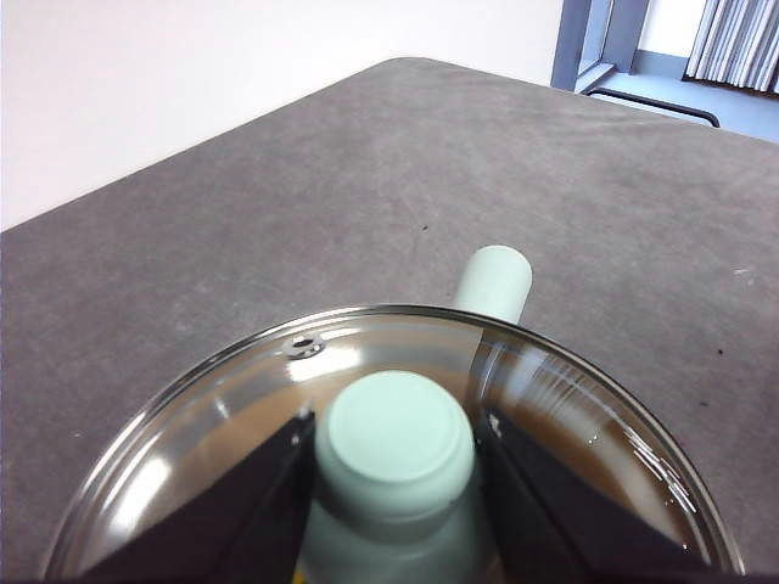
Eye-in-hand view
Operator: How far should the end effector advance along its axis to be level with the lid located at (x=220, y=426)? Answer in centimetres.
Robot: about 1.2 centimetres
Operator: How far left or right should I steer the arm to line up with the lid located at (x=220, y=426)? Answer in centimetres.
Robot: 4.7 centimetres left
